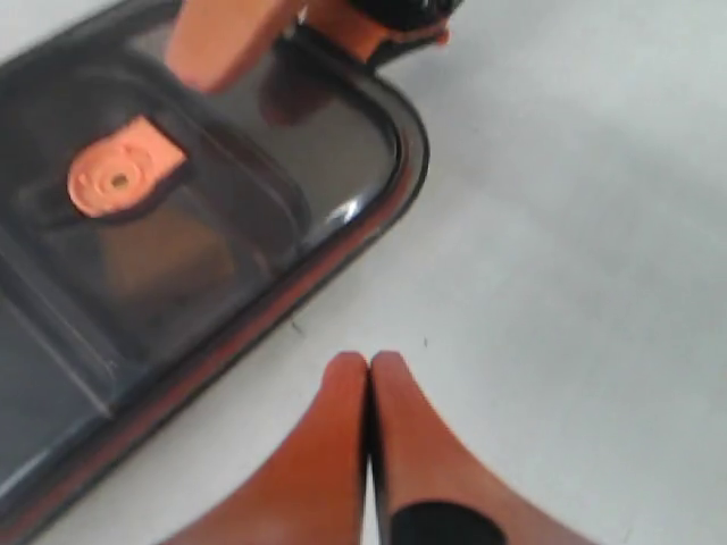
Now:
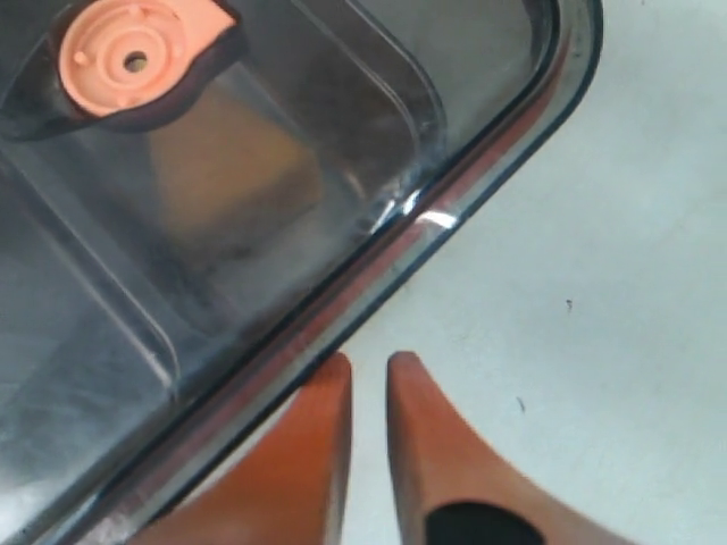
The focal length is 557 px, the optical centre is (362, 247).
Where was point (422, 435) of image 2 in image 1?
on the gripper
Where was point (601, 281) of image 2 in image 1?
[446, 325]
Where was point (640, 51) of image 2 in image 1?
[473, 154]
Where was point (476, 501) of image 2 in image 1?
on the gripper
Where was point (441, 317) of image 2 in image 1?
[323, 359]
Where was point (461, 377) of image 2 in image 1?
hidden
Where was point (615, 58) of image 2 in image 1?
[454, 159]
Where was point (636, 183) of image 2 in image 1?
[471, 251]
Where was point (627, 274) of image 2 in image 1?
[465, 319]
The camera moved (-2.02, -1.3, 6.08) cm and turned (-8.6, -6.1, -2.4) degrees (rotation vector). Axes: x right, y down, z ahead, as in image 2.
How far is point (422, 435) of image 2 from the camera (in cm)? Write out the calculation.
Match in image 1: it moves with the camera, so can't triangulate
Depth ≈ 8.4 cm
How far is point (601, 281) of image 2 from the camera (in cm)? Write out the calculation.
Match in image 1: (446, 325)
Lens distortion: small
Without the rotation = (446, 325) rotated by (8.6, 6.1, 2.4) degrees = (505, 246)
Parallax in x = 505 − 601 = -96 px
Pixels from centre = 505 − 362 = 143 px
Depth = (focal length × move right − pixels from centre × move ahead) / parallax = (557 × (-2.02) − 143 × 6.08) / (-96) = (-1125.14 − 869.44) / (-96) = -1994.58 / (-96) = 20.8 cm
